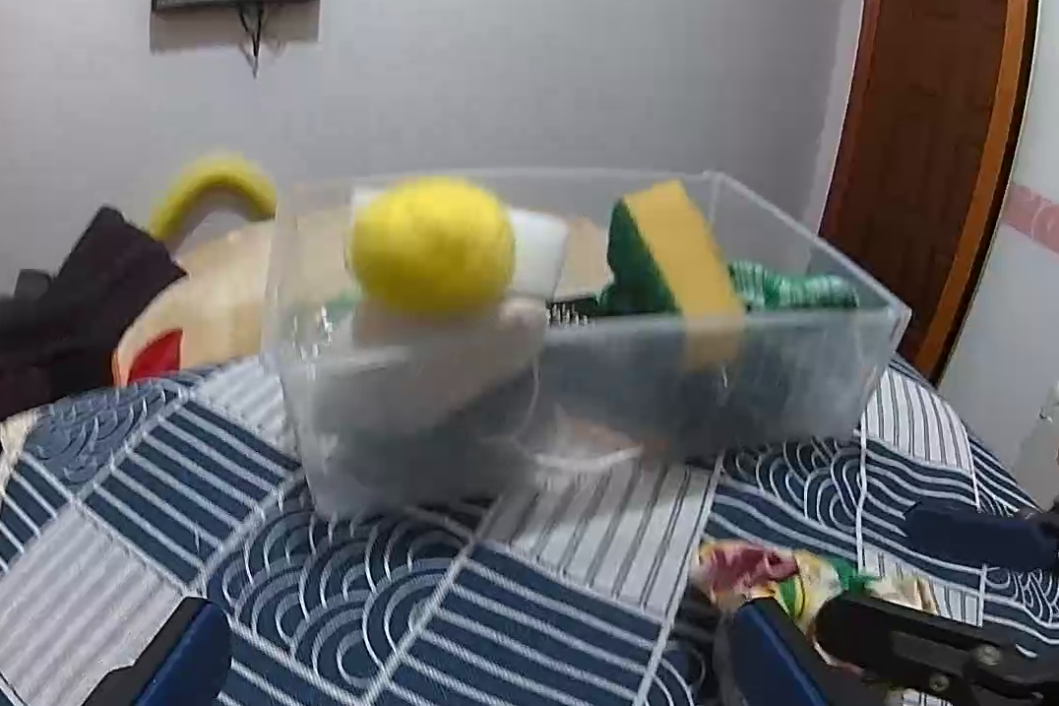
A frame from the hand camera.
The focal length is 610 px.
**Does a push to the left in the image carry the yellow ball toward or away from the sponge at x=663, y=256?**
Away from.

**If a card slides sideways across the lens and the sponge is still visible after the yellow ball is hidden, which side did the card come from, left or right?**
Left.

